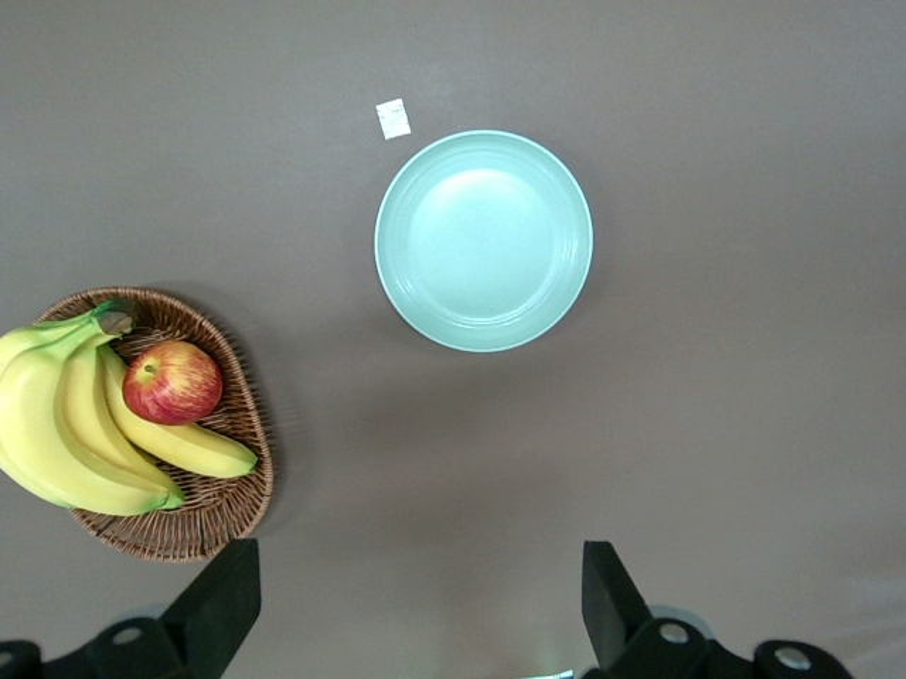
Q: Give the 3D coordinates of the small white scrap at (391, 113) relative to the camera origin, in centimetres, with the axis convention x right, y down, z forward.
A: -5.9, -20.6, 48.5
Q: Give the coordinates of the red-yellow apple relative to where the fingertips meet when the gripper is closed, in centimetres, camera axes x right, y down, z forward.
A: -22.9, -3.1, 29.8
